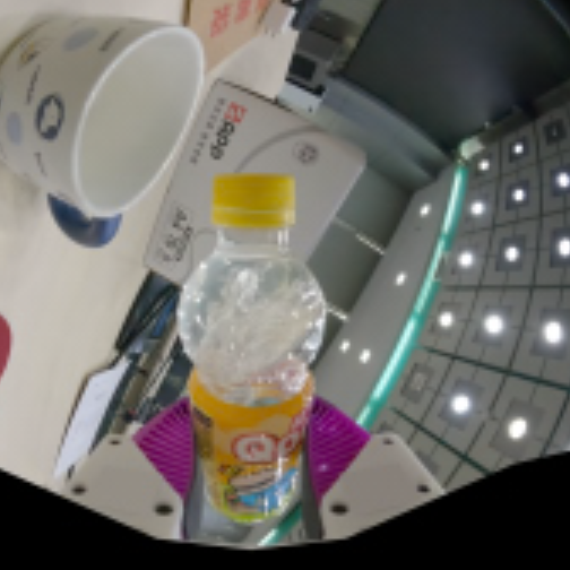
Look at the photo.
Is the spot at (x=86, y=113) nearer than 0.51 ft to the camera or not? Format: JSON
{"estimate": true}

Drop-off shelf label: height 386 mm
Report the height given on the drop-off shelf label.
386 mm

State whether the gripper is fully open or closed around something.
Closed around something

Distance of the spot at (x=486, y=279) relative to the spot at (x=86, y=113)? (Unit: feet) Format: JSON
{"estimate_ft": 10.6}

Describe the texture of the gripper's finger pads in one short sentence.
The finger pads have rows of parallel ridges.

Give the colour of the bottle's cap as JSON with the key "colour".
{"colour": "yellow"}

